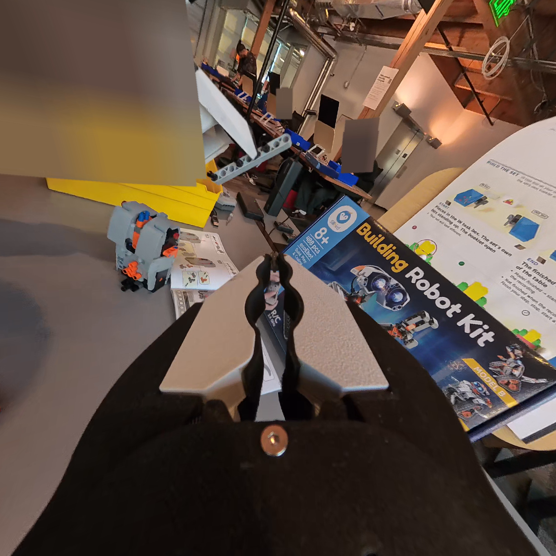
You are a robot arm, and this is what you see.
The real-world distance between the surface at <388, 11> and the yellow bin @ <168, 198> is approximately 503.6 centimeters.
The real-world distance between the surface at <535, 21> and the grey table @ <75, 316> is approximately 563.0 centimeters.
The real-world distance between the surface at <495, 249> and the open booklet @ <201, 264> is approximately 43.7 centimeters.
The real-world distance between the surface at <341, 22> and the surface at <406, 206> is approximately 676.8 centimeters.
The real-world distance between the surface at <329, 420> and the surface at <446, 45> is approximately 641.2 centimeters.
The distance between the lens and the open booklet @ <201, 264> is 41.9 centimeters.
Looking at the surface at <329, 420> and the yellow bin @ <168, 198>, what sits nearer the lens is the surface at <329, 420>.
